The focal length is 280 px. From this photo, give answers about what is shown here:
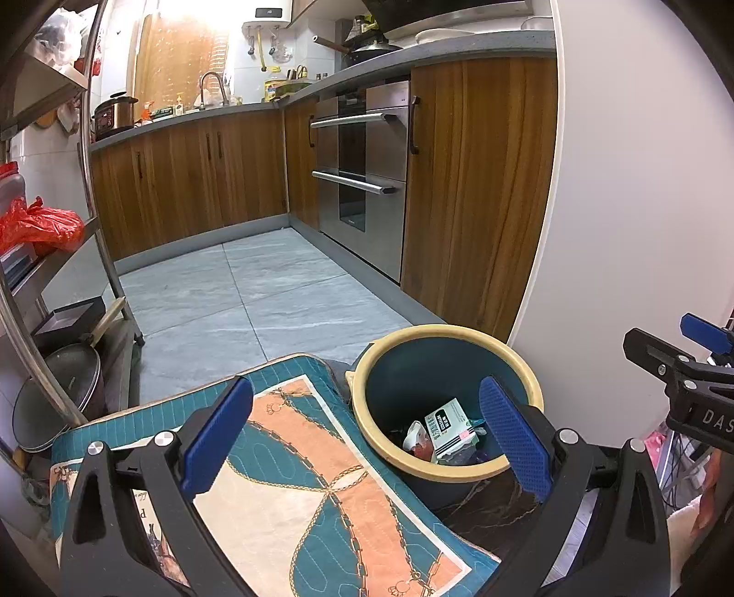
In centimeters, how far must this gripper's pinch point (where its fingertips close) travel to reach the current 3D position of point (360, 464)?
20.8

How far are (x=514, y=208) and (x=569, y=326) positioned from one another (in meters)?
0.251

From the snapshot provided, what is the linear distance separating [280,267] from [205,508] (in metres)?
1.107

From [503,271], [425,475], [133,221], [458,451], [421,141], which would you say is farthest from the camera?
[133,221]

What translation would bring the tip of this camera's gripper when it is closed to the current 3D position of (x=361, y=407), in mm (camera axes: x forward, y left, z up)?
(185, 1, -88)

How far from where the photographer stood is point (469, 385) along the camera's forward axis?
45.9cm

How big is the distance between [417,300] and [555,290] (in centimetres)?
49.0

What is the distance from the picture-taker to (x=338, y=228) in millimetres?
1126

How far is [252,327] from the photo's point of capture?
86.6 cm

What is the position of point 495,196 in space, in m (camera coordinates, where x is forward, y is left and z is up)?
(0.485, -0.261, 0.207)

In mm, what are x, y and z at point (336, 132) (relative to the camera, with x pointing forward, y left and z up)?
(910, 100, 624)

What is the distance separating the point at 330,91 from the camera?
856 mm

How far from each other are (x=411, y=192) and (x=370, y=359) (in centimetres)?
49.0

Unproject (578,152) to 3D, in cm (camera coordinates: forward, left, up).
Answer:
(23.7, -26.9, 18.6)

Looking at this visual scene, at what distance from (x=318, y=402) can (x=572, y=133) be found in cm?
48.4

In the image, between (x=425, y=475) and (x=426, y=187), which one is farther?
(x=426, y=187)

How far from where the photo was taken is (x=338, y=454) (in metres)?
0.289

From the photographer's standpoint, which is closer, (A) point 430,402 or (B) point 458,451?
(B) point 458,451

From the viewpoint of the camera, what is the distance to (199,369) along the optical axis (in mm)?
693

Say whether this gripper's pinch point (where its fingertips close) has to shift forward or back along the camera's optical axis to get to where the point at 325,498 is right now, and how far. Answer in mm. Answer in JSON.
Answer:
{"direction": "forward", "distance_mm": 114}

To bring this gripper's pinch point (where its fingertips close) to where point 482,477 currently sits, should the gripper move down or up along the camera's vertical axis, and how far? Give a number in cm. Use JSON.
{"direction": "down", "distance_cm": 14.9}

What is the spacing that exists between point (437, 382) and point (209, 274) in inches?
44.81

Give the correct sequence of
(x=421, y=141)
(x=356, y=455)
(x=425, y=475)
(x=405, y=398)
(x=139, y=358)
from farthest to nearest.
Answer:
1. (x=139, y=358)
2. (x=421, y=141)
3. (x=405, y=398)
4. (x=356, y=455)
5. (x=425, y=475)

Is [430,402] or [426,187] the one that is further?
[426,187]

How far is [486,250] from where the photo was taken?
549mm

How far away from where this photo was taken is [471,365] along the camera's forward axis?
17.41 inches

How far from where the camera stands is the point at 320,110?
37.52 inches
